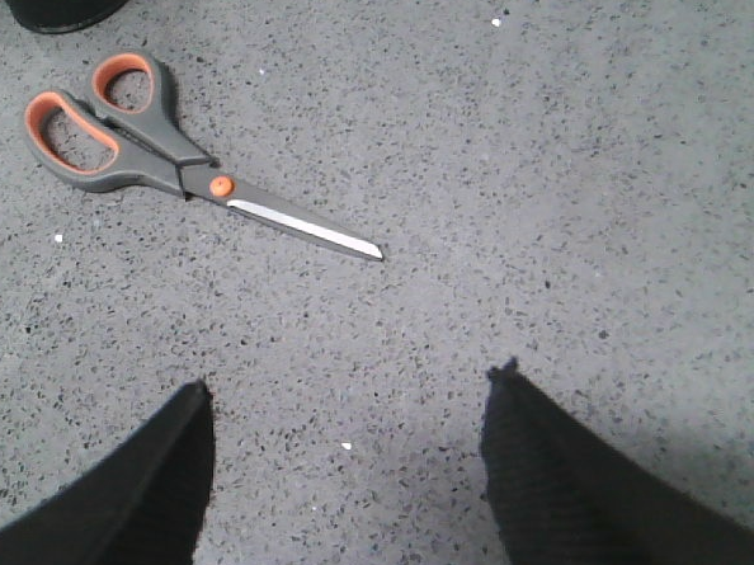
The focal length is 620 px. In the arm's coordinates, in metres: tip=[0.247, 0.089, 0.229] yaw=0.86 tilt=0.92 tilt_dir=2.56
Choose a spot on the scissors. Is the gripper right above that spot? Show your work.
Scissors: at (165, 161)
Where the gripper would land: (417, 514)
Error right in the picture ≈ -0.102 m
Error up in the picture ≈ 0.157 m
Picture right, in the arm's axes = (cos(yaw), sin(yaw)) = (cos(0.86), sin(0.86)) = (0.652, 0.758)
Picture up, in the arm's axes = (-sin(yaw), cos(yaw)) = (-0.758, 0.652)
Move = error right × picture right + error up × picture up = -0.102 × (0.652, 0.758) + 0.157 × (-0.758, 0.652) = (-0.186, 0.025) m
Goal = tip + move = (0.247, 0.089) + (-0.186, 0.025) = (0.061, 0.114) m
Distance to move = √((-0.186)² + 0.025²) = 0.188 m
Lined up (within 0.02 m)? 0.188 ≥ 0.02, so no
